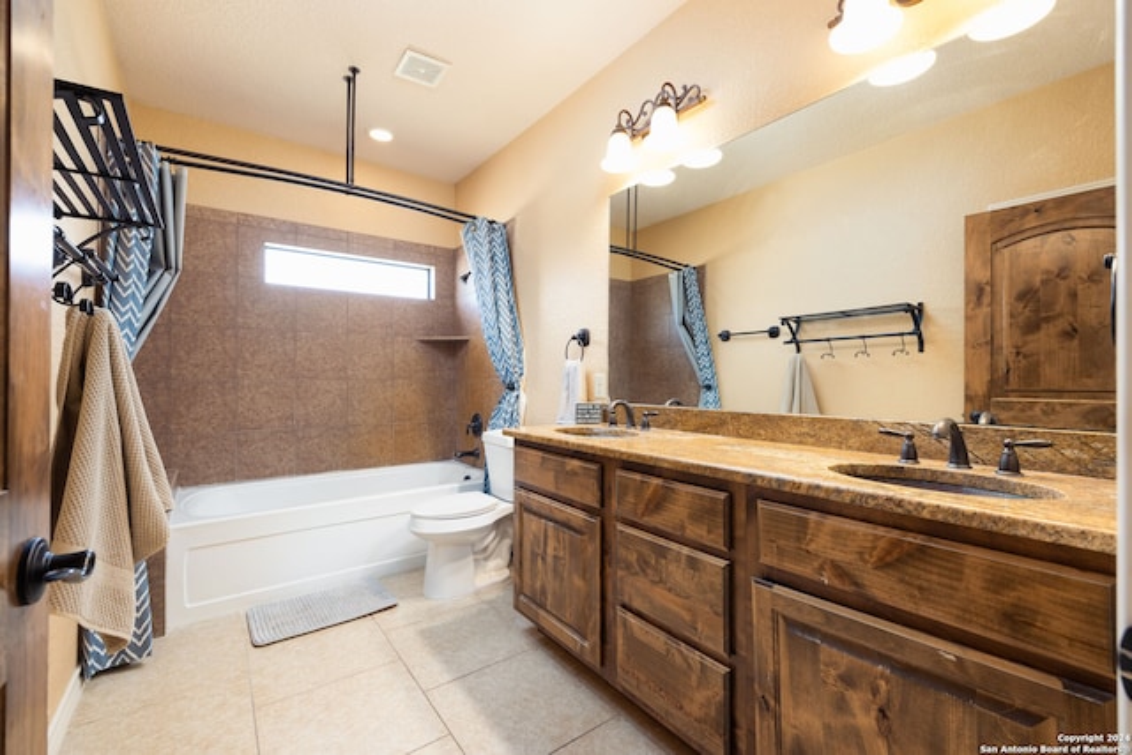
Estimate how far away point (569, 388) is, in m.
2.43
